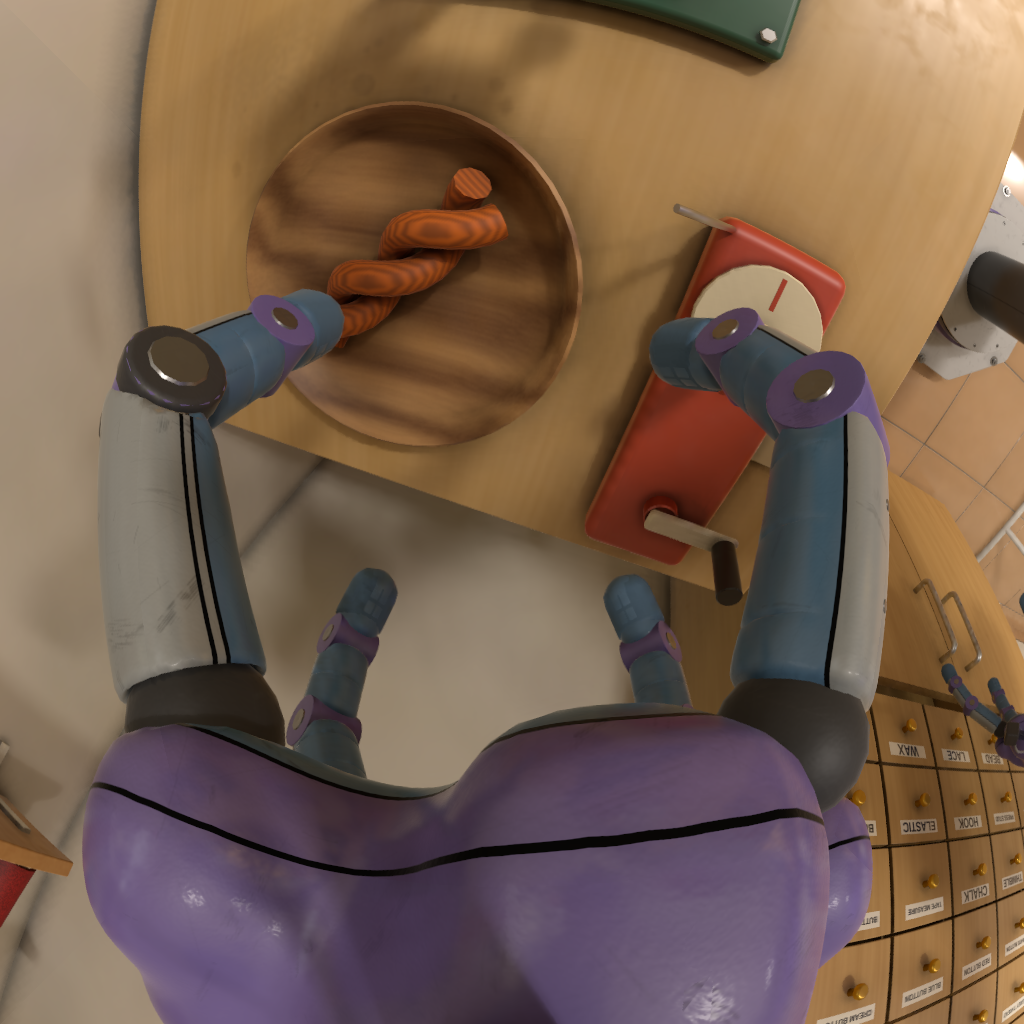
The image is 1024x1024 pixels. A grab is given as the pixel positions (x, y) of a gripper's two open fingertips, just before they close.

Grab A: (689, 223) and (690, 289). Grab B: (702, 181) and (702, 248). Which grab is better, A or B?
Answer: B

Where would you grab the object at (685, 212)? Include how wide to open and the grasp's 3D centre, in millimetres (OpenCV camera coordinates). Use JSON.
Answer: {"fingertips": [[691, 243], [714, 193]], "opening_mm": 26, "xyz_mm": [84, -128, 170]}

